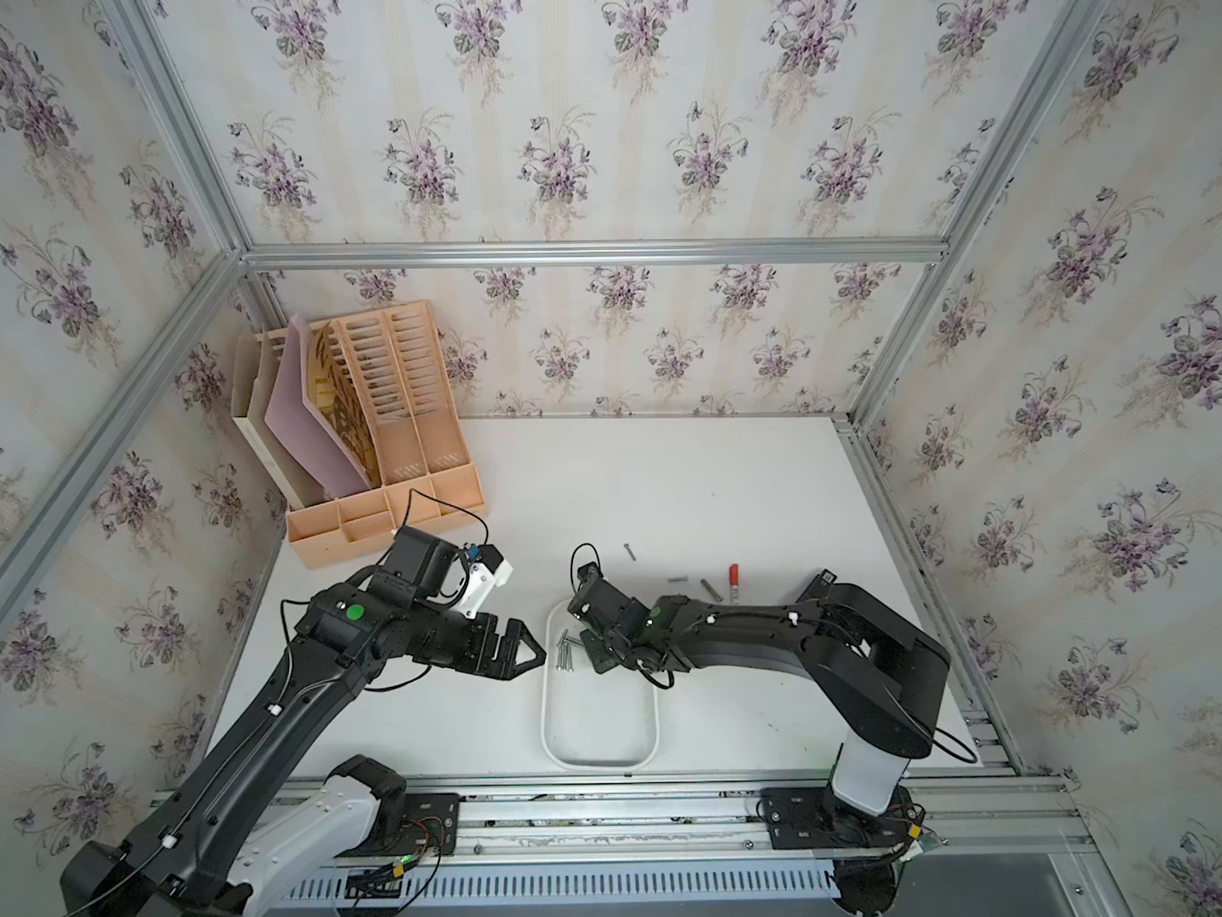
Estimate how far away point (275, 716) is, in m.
0.44
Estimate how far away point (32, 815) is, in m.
0.61
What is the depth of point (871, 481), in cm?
116.0
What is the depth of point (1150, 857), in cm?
67.7
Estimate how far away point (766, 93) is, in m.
0.82
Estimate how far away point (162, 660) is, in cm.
80.1
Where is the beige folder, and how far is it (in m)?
(253, 388), 0.844 m
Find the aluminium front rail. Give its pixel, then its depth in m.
(543, 822), 0.763 m
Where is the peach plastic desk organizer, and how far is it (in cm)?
(396, 362), 109.3 cm
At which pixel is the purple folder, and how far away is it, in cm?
(293, 422), 85.7 cm
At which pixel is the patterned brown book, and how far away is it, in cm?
(329, 370), 102.4 cm
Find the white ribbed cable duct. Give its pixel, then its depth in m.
(660, 882), 0.712 m
